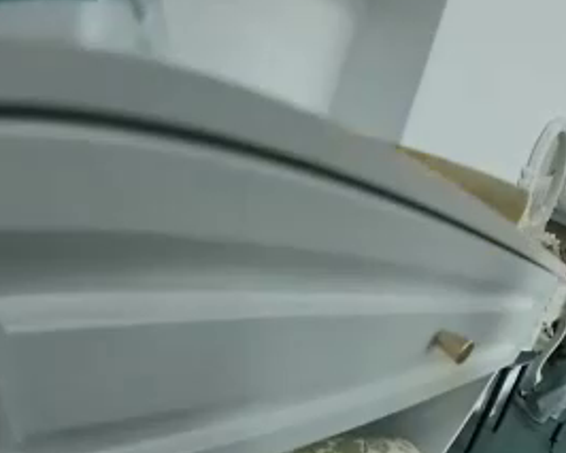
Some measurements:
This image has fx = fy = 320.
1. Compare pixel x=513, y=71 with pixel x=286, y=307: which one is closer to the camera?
Pixel x=286, y=307.
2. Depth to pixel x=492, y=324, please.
25.2 cm.
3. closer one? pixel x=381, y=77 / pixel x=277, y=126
Pixel x=277, y=126.
